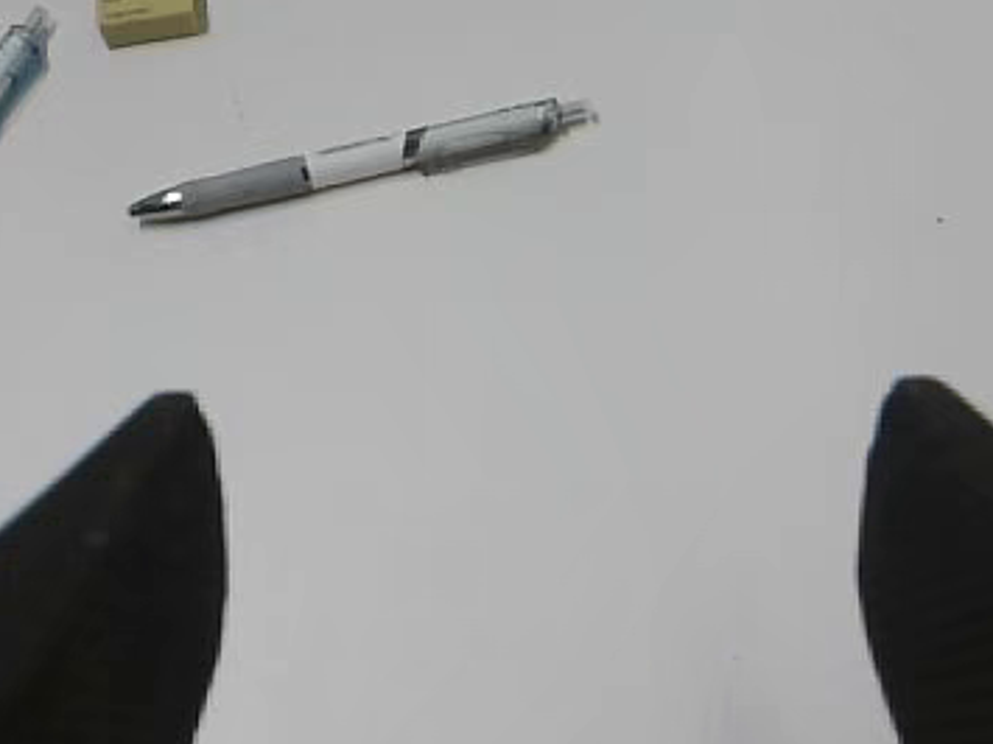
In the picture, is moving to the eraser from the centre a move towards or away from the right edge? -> away from
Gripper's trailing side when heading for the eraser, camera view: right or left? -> right
